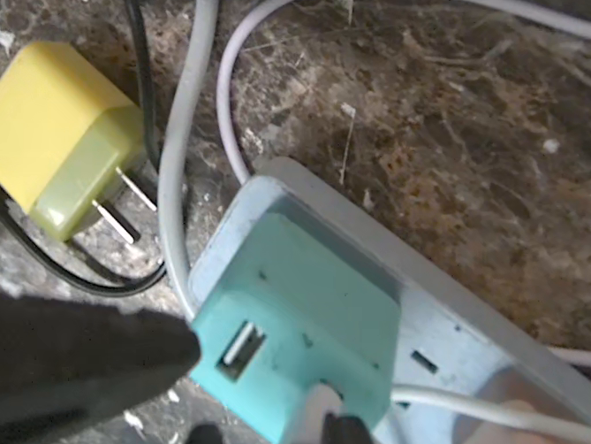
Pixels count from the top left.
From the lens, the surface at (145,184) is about 0.19 m away.
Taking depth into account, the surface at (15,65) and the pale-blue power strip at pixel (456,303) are 0.14 m apart.
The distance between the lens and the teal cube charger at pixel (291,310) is 0.12 m.
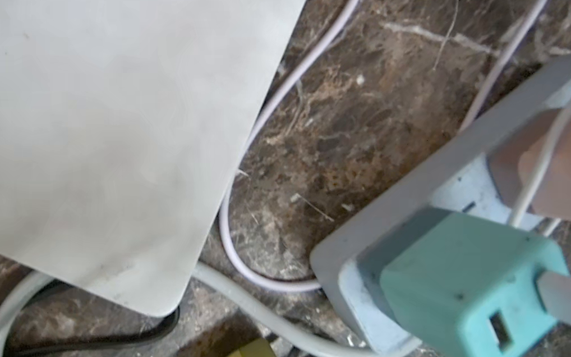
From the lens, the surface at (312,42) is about 0.18 m away.
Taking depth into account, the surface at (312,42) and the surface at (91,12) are 0.10 m apart.
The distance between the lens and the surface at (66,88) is 0.12 m.
